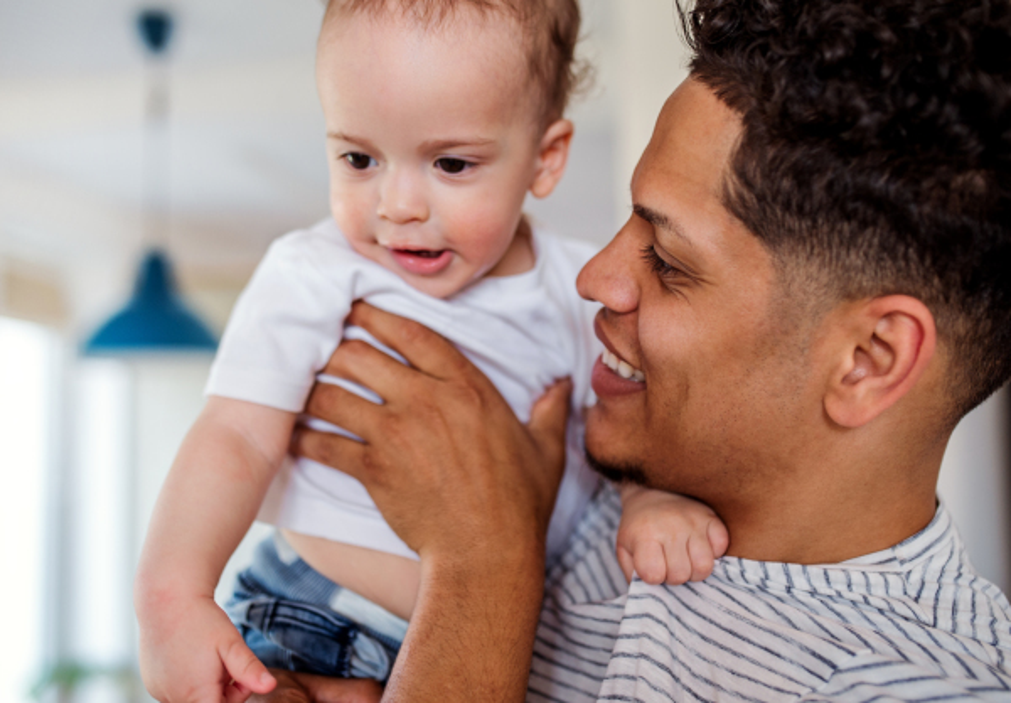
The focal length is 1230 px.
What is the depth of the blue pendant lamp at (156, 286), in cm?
133.4
